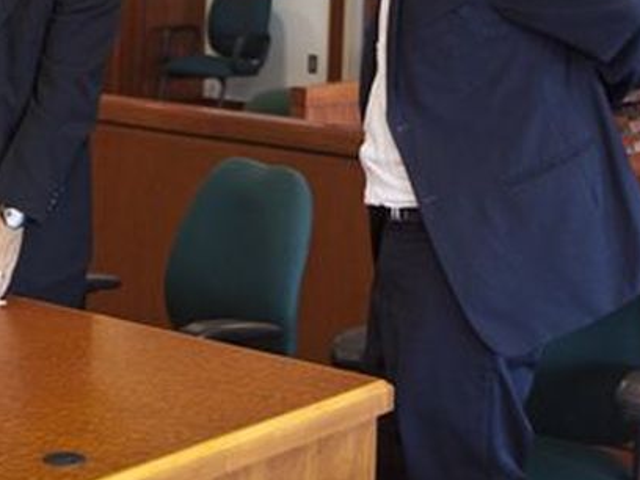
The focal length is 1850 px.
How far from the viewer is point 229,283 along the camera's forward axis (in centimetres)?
353

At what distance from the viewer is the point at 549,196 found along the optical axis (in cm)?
260

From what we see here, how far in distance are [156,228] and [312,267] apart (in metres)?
0.54

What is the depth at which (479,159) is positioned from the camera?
2587 mm

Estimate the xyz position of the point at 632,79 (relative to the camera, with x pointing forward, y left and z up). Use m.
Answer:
(2.58, -0.44, 0.22)

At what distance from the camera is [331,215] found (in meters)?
4.46

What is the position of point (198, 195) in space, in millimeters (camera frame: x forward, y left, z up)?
(3642, 240, 88)

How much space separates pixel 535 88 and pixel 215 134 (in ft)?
7.20

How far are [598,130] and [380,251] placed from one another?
368mm

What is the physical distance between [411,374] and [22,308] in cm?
62

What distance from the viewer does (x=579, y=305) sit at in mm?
2653

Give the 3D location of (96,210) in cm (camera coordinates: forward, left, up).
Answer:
(499, 60, 8)

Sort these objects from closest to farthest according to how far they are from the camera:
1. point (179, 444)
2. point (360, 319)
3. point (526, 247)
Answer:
1. point (179, 444)
2. point (526, 247)
3. point (360, 319)

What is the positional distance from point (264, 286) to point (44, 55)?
2.16ft

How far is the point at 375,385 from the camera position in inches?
95.6

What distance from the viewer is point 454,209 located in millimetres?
2594

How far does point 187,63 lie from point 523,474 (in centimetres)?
711

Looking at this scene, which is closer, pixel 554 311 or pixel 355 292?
pixel 554 311

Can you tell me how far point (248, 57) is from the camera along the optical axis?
985 cm

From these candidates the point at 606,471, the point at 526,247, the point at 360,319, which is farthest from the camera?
the point at 360,319

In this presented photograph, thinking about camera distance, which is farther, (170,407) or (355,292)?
(355,292)

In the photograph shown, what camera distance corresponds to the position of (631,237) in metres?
2.69

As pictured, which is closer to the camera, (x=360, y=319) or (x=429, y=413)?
(x=429, y=413)
